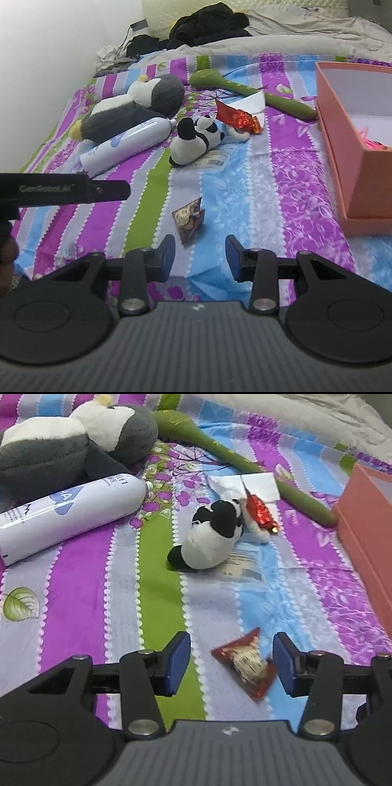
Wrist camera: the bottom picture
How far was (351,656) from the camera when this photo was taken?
294 millimetres

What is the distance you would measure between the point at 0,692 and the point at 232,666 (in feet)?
0.71

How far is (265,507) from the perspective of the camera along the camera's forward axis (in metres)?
0.41

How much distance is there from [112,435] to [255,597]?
0.30 m

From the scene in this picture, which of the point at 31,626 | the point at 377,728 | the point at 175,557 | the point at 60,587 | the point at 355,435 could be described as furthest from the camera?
the point at 355,435

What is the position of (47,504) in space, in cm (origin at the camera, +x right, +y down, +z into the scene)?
(-17.3, -9.4, 30.2)

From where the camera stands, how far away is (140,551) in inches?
13.98

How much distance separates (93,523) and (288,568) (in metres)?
0.25

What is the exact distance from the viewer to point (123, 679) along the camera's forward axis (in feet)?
0.28

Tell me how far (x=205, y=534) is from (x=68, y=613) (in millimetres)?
161

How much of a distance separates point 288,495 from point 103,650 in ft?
1.29

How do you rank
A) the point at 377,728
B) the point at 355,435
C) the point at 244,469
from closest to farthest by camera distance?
1. the point at 377,728
2. the point at 244,469
3. the point at 355,435

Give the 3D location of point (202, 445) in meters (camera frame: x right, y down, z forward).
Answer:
(0.007, -0.282, 0.535)

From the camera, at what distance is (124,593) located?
0.30 meters

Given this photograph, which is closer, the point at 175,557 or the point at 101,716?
the point at 101,716

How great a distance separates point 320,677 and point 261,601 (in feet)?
0.79

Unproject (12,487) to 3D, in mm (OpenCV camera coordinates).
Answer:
(-232, -120, 302)

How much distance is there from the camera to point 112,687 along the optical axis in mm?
95

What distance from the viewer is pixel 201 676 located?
0.26 meters

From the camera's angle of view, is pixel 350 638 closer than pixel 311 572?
Yes

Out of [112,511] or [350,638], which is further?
[112,511]

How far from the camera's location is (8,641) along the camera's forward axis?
0.24 metres

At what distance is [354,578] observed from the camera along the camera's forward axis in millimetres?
375
